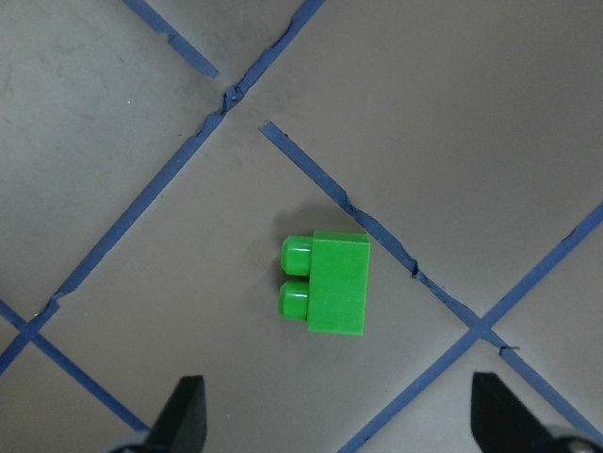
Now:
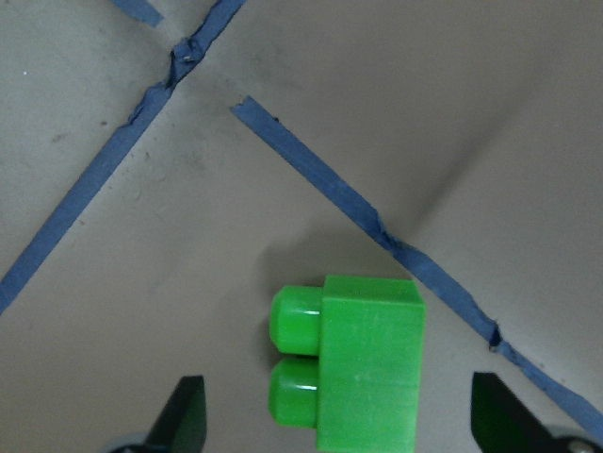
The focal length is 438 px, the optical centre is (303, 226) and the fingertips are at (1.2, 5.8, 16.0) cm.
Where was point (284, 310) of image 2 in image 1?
[289, 248]
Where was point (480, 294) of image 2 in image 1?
[407, 243]
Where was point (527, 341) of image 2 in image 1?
[434, 272]
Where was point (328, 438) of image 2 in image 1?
[313, 323]
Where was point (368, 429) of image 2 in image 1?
[337, 317]
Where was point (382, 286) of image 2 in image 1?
[347, 236]
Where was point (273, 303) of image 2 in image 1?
[283, 245]
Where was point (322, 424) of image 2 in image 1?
[310, 314]
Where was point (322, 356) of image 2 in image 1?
[311, 274]
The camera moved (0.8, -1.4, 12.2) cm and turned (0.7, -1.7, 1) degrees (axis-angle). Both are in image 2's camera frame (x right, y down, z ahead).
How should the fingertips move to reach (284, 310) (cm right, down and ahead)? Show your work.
In image 1: (289, 248)
Lens distortion: small
Without the rotation = (289, 248) rotated by (-0.7, 1.7, -1) degrees = (302, 253)
Parallax in y = 253 - 310 = -57 px
Pixels from centre = 253 - 226 = 27 px
Depth = (focal length * move down - pixels from centre * move ahead) / parallax = (438 * (-1.4) - 27 * 12.2) / (-57) = (-613.2 - 329.4) / (-57) = -942.6 / (-57) = 16.5 cm
Right of the camera = (x - centre x) * depth / focal length = (284 - 303) * 16.5 / 438 = -0.7 cm
Down from the camera = (y - centre y) * depth / focal length = (310 - 226) * 16.5 / 438 = 3.2 cm
Offset = (right, down, depth) - fingertips = (-0.7, 3.2, 16.5) - (1.2, 5.8, 16.0) = (-1.9, -2.6, 0.5) cm
Would the fingertips close on that exact spot? no
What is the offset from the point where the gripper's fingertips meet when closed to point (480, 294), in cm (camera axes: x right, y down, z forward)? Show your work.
In image 1: (407, 243)
Lens distortion: small
Without the rotation = (407, 243) rotated by (-0.7, 1.7, -1) degrees = (421, 247)
Parallax in x = 421 - 480 = -59 px
Pixels from centre = 421 - 303 = 118 px
Depth = (focal length * move right - pixels from centre * move ahead) / parallax = (438 * 0.8 - 118 * 12.2) / (-59) = (350.4 - 1439.6) / (-59) = -1089.2 / (-59) = 18.5 cm
Right of the camera = (x - centre x) * depth / focal length = (480 - 303) * 18.5 / 438 = 7.5 cm
Down from the camera = (y - centre y) * depth / focal length = (294 - 226) * 18.5 / 438 = 2.9 cm
Offset = (right, down, depth) - fingertips = (7.5, 2.9, 18.5) - (1.2, 5.8, 16.0) = (6.3, -2.9, 2.5) cm
Would the fingertips close on that exact spot? no
